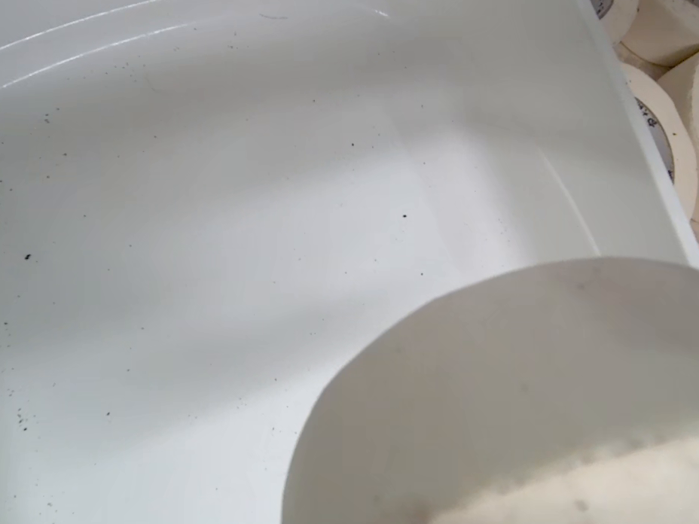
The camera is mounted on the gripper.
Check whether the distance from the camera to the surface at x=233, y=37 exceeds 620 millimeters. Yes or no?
No.
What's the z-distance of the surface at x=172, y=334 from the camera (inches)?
9.5 inches.
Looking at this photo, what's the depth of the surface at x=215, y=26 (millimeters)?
273 millimeters.
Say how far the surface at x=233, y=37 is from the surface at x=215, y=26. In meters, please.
0.010 meters.
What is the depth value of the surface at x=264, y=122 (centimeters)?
27.5 centimeters.
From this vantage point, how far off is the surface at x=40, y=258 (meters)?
0.231 meters.
